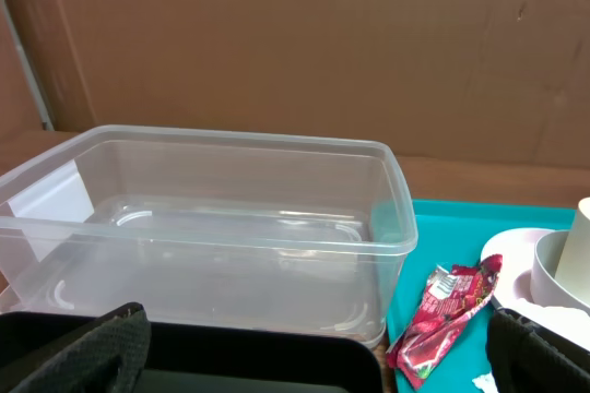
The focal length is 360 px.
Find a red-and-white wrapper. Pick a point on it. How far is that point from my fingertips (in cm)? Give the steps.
Where the fingertips would meet: pixel (316, 323), depth ≈ 9.5 cm
Red-and-white wrapper: pixel (458, 290), depth ≈ 29.0 cm
Ahead = object depth - fingertip depth = 29.0 - 9.5 = 19.5 cm
Right of the fingertips ≈ 11.4 cm
Down from the fingertips ≈ 4.3 cm
Distance = √(ahead² + right² + down²) = √(19.5² + 11.4² + 4.3²) = 23.0 cm
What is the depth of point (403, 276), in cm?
34.5
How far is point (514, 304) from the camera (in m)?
0.293
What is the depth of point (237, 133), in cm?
37.7
